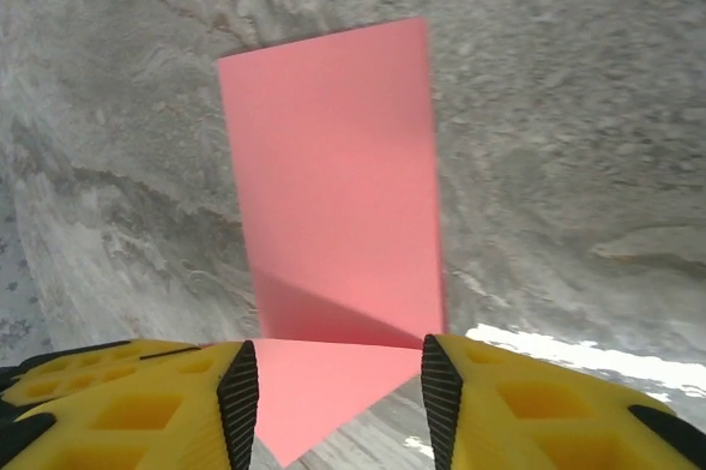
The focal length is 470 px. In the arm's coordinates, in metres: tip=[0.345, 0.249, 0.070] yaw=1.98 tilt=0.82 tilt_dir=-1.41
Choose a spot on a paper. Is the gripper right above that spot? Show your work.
Paper: pixel (330, 113)
Where the gripper would land: (473, 275)
Gap right in the picture ≈ -0.052 m
Gap up in the picture ≈ 0.041 m
Picture right, in the arm's axes = (cos(yaw), sin(yaw)) = (cos(1.98), sin(1.98)) = (-0.398, 0.917)
Picture up, in the arm's axes = (-sin(yaw), cos(yaw)) = (-0.917, -0.398)
Move = gap right * picture right + gap up * picture up = -0.052 * (-0.398, 0.917) + 0.041 * (-0.917, -0.398) = (-0.017, -0.064) m
Goal = tip + move = (0.345, 0.249) + (-0.017, -0.064) = (0.328, 0.185) m
Distance to move = sqrt((-0.017)^2 + (-0.064)^2) = 0.066 m
Lined up (within 0.02 m)? 0.066 >= 0.02, so no
